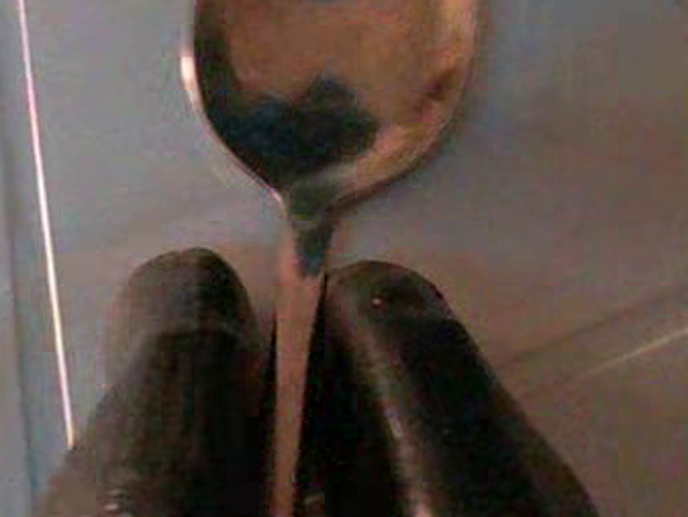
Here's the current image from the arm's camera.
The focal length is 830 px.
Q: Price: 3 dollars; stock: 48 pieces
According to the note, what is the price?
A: The price is 3 dollars.
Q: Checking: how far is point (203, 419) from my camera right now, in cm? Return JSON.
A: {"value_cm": 6.6}
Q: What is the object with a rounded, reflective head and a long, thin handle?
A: A spoon
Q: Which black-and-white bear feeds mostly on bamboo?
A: The giant panda
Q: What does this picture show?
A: A shiny spoon sits with its handle between two dark gripper fingers, in front of a plain greyish surface.
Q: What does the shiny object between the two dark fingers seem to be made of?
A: It seems to be made of polished metal.
